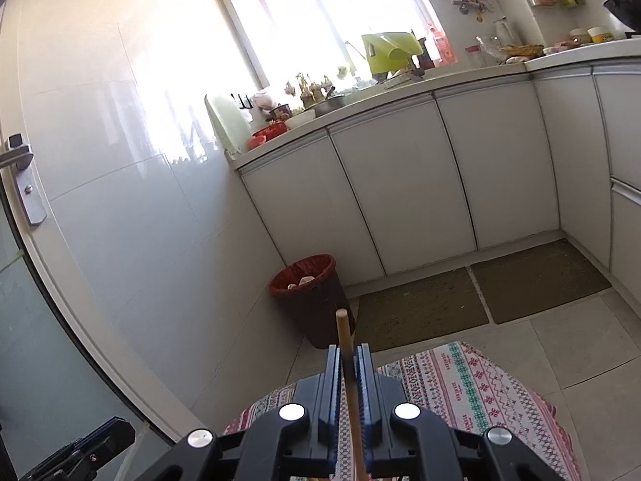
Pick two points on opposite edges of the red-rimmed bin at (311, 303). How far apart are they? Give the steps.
Actual size ≈ 22.7 cm
Opposite edges: (291, 319), (341, 284)
Size in the image = √((341 − 291)² + (319 − 284)²) = 61 px
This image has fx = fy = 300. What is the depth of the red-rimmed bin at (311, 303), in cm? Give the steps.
Distance = focal length × actual size ÷ size in the image = 300 × 22.7 ÷ 61 = 111.6 cm
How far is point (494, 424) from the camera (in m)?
0.379
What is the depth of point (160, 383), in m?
0.452
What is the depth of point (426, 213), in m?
1.095
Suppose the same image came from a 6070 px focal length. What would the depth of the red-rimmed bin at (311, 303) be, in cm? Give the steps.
Distance = focal length × actual size ÷ size in the image = 6070 × 22.7 ÷ 61 = 2258.8 cm
